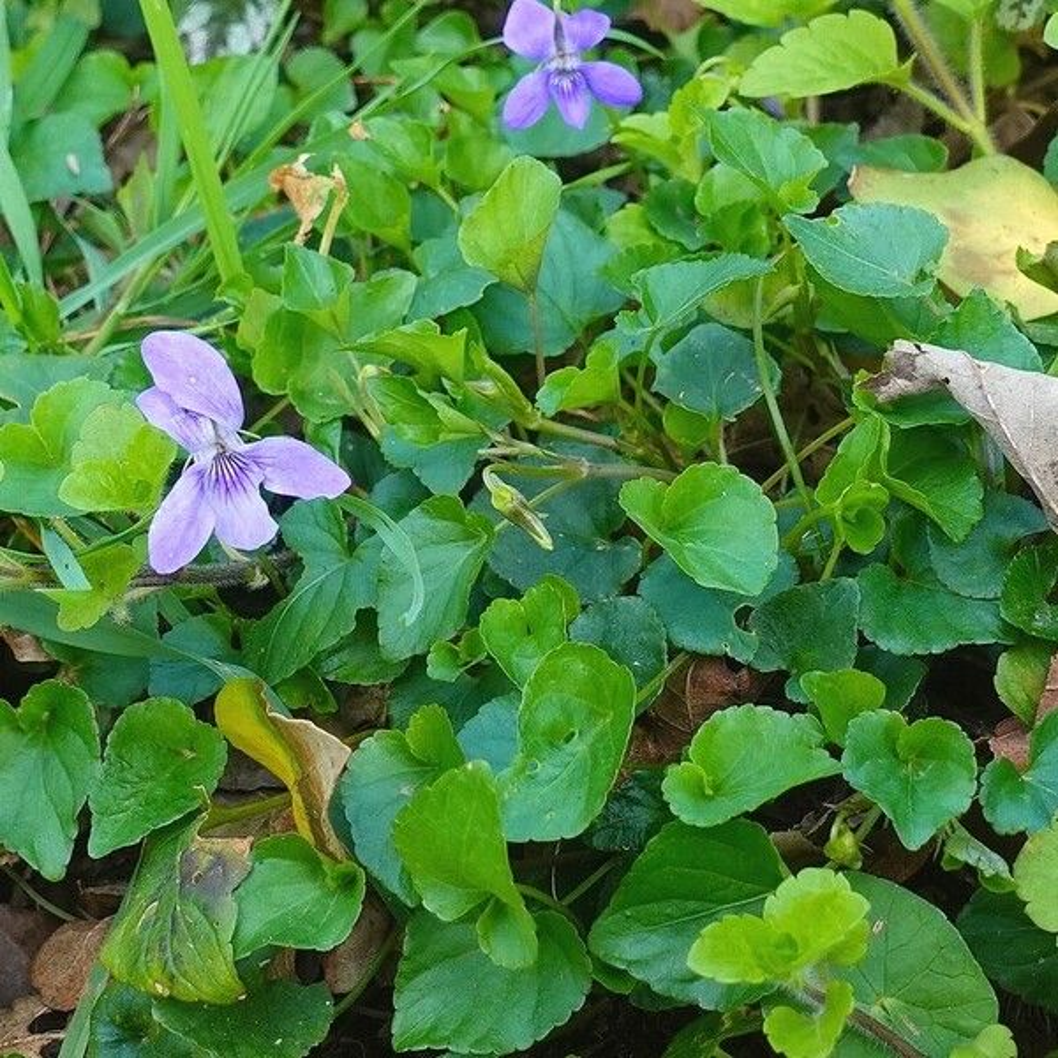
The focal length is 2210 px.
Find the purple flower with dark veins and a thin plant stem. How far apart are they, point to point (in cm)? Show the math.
Purple flower with dark veins: pixel (219, 455), depth ≈ 24.2 cm
Thin plant stem: pixel (771, 395), depth ≈ 25.5 cm
Offset across the image ≈ 6.2 cm
Depth offset = 25.5 - 24.2 = 1.3 cm
Straight-line distance = √(offset across the image² + depth offset²) = √(6.2² + 1.3²) = 6.3 cm
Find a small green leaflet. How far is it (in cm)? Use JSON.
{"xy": [466, 861], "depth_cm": 21.7}
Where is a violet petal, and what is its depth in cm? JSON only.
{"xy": [180, 522], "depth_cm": 23.4}
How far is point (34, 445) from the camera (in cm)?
24.4
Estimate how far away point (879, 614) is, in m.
0.240
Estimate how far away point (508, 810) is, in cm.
22.0
